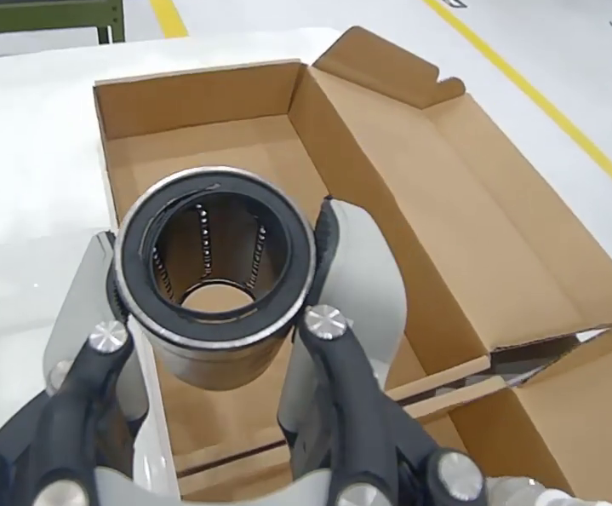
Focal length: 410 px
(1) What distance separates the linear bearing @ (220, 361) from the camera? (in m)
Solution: Approx. 0.102 m
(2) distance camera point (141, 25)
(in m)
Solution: Approx. 1.462 m
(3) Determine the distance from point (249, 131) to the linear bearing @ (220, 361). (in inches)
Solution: Approx. 14.6 in
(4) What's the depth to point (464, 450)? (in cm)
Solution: Approx. 32.0 cm
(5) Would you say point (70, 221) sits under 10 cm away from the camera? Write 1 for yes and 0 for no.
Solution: 0
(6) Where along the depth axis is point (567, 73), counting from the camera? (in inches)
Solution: Approx. 82.1 in
